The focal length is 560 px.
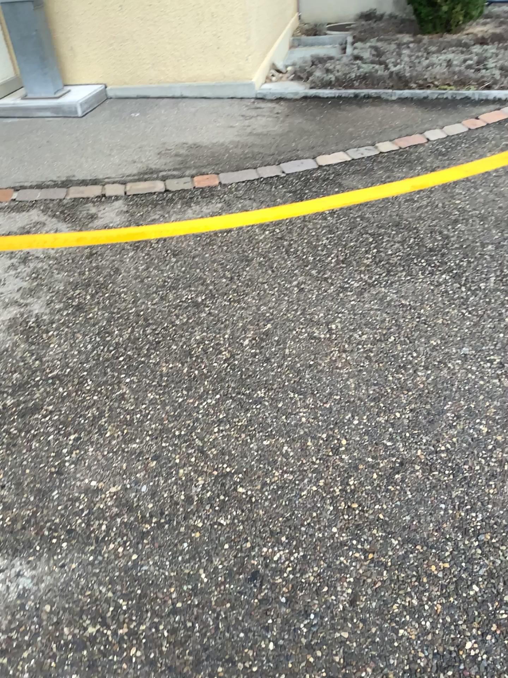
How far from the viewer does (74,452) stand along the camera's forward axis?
1.88 meters

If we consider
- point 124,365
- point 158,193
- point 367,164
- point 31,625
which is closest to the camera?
point 31,625

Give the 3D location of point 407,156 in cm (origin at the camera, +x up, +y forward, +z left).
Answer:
(121, 388, -107)

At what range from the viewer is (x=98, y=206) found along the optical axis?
3.40m

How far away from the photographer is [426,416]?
6.43ft

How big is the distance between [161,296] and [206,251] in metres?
0.45

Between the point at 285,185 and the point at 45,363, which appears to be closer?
the point at 45,363

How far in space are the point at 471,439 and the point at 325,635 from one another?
83 cm

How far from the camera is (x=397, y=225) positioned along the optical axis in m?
3.10

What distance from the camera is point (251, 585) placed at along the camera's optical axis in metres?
1.49

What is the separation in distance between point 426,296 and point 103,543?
1.71 meters

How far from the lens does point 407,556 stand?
1539mm

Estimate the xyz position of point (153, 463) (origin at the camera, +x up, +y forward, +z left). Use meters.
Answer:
(-0.43, 1.83, 0.32)

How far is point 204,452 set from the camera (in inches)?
73.2

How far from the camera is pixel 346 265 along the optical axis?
2.78m

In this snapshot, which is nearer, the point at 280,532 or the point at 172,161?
the point at 280,532

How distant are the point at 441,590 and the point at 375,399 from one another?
72 cm

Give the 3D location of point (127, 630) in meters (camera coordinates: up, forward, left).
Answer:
(-0.75, 1.41, 0.32)

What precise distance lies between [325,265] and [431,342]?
0.72 m

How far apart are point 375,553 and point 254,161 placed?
9.72 ft

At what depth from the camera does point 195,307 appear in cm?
252

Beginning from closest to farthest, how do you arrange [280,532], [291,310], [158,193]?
[280,532]
[291,310]
[158,193]

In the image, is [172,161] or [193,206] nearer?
[193,206]
